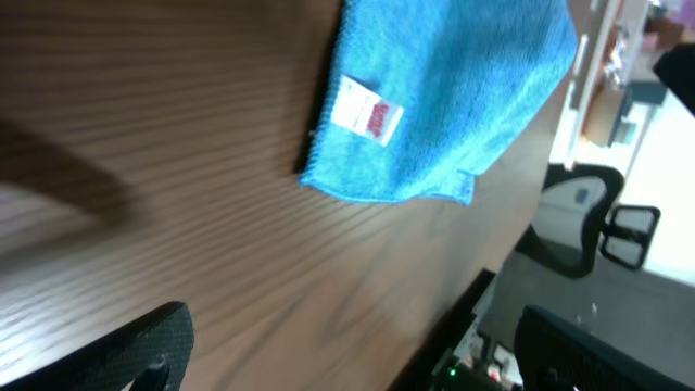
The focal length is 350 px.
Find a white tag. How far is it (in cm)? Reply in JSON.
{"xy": [365, 114], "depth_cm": 16.8}
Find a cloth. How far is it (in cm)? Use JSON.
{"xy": [464, 60], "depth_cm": 21.1}
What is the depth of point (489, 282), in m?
0.528
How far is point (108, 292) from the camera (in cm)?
10.9
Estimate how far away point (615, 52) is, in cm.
92.1
